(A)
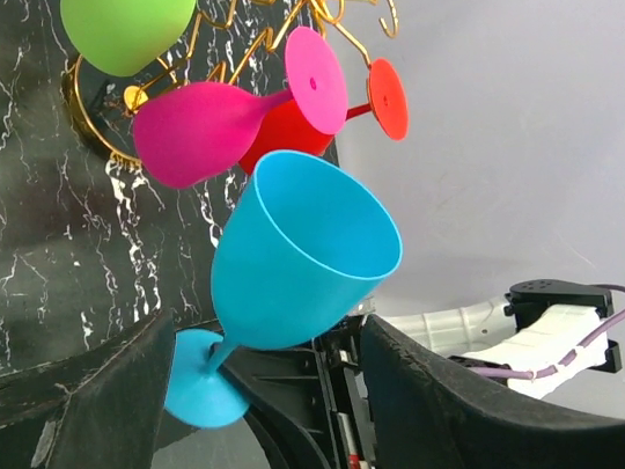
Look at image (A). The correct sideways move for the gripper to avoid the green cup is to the right.
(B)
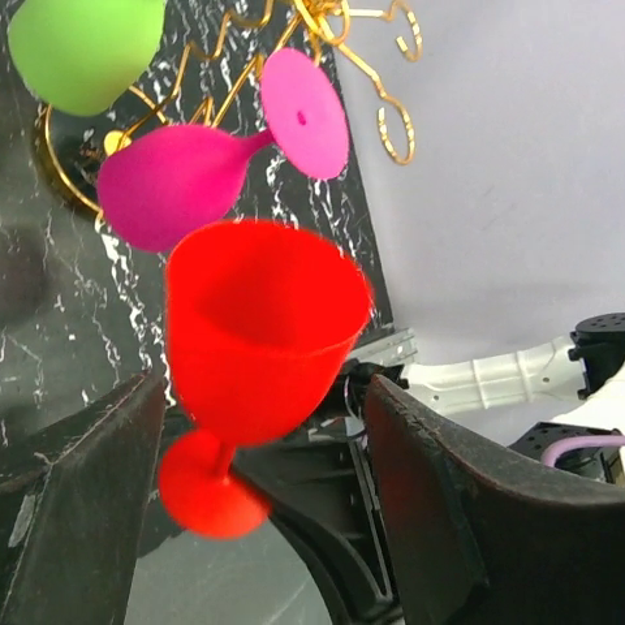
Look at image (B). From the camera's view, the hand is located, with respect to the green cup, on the right.
